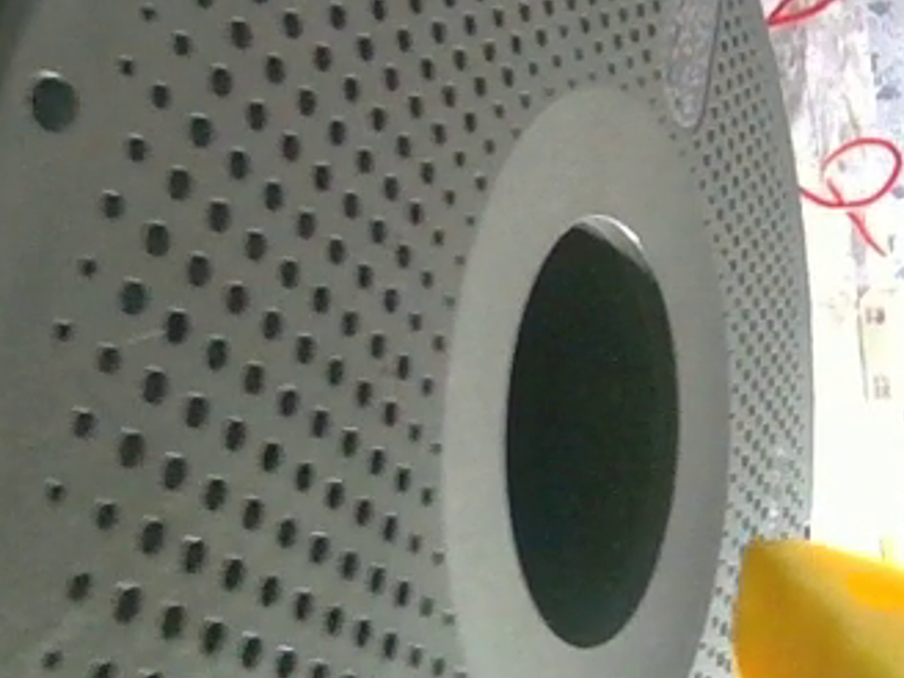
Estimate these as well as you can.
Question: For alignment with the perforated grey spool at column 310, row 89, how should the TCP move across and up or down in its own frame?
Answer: left 0.3 inches / up 1.6 inches

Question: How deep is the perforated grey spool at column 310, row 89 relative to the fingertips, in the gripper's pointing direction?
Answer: 0.7 inches

